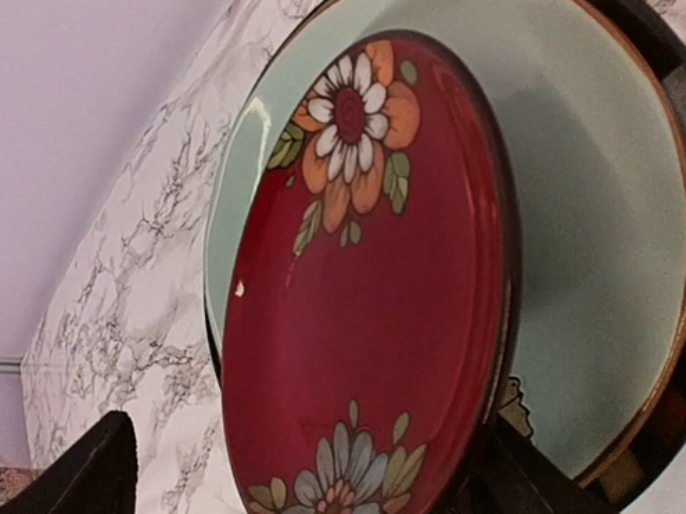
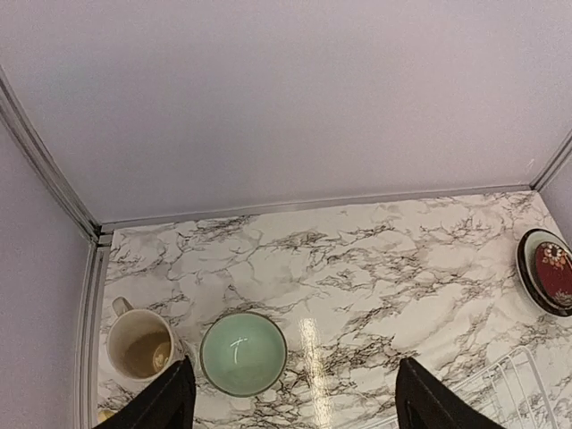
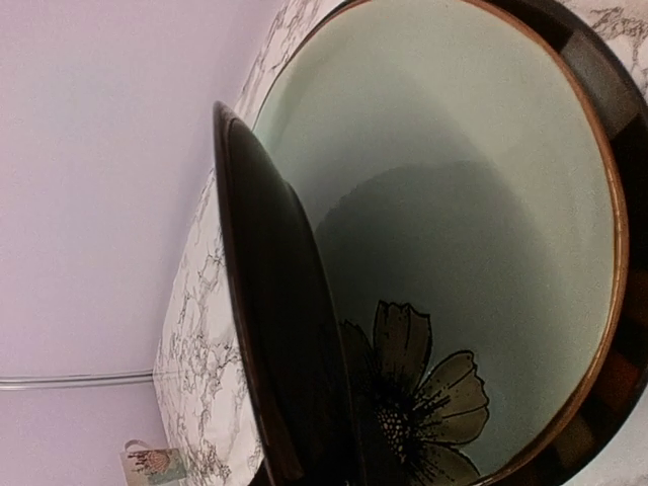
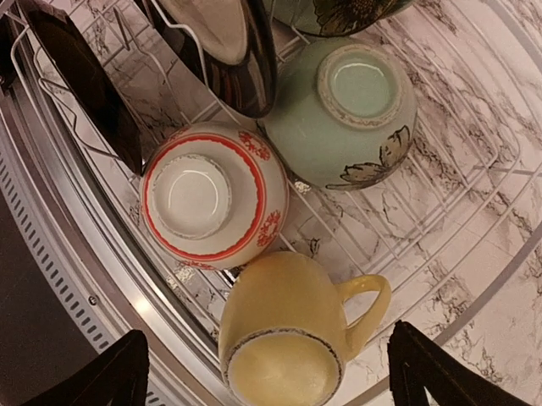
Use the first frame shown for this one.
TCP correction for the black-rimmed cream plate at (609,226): 0.076 metres right, 0.039 metres up.
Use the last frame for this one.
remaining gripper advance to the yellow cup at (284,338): 0.016 metres.
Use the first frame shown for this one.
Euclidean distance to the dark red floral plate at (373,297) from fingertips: 0.041 metres.
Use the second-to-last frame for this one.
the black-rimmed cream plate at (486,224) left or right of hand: Right.
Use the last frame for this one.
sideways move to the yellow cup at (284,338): 0.007 metres right.
